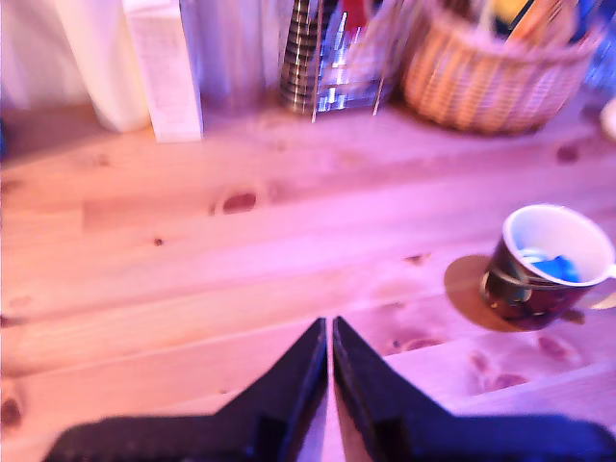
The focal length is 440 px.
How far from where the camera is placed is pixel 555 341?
0.377 meters

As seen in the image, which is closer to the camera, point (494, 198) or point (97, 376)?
point (97, 376)

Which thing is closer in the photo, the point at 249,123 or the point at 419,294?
the point at 419,294

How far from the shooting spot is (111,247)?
16.40 inches

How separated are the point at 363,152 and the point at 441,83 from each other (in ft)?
0.386

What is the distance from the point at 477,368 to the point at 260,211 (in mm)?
251

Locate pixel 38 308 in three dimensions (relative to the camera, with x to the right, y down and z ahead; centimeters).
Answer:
(-22.7, 6.5, 37.1)

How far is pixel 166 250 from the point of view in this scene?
1.372 ft

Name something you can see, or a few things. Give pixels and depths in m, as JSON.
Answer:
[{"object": "cup", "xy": [516, 289], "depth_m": 0.348}, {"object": "bare table", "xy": [192, 279], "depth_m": 0.398}]

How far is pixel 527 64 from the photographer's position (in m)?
0.471

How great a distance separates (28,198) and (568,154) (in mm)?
620

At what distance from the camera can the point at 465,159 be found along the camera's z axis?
0.530 metres

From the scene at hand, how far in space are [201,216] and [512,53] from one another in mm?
365

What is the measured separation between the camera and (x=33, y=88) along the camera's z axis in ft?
1.745

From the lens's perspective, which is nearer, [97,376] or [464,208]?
[97,376]

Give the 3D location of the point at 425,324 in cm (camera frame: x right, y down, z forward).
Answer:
(10.3, 8.1, 38.0)

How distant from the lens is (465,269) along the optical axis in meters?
0.422

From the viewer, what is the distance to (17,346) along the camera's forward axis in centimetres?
34.8
